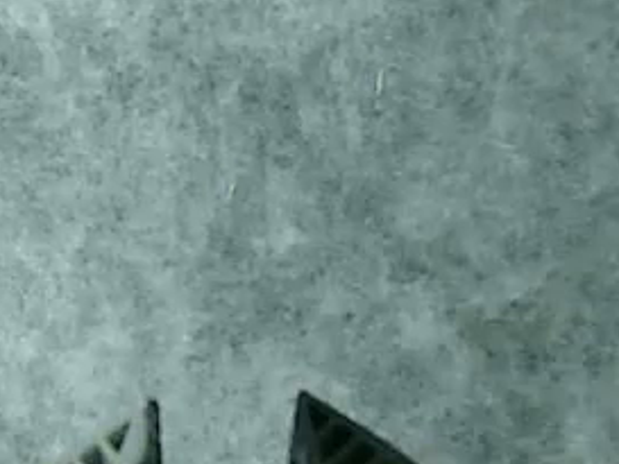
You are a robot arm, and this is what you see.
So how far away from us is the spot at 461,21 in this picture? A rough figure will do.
14 centimetres from the camera.

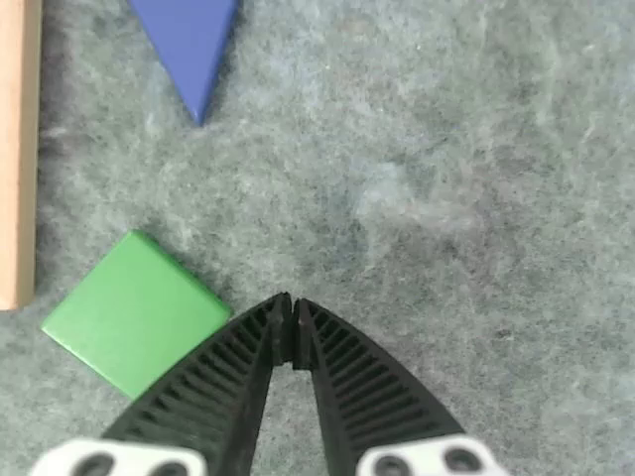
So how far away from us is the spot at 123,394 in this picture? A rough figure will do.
13 centimetres from the camera.

